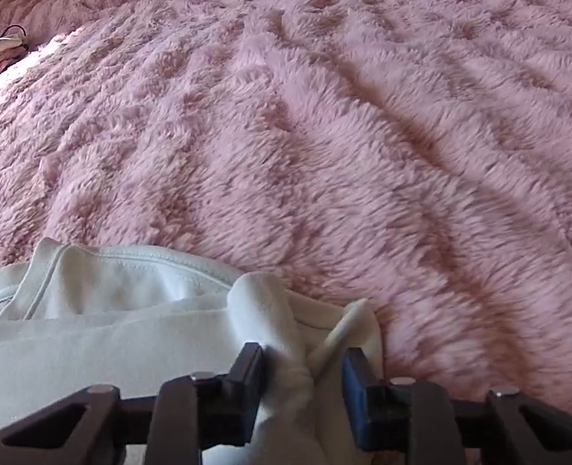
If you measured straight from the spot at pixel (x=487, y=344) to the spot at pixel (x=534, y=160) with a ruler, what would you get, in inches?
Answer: Roughly 4.8 inches
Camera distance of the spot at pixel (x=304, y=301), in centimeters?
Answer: Roughly 15.8 centimeters
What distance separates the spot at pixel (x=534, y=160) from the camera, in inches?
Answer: Roughly 8.9 inches
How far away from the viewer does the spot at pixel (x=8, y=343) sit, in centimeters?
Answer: Roughly 20.5 centimeters
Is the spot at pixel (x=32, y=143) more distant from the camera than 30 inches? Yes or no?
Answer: No
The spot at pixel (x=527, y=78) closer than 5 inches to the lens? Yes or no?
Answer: No
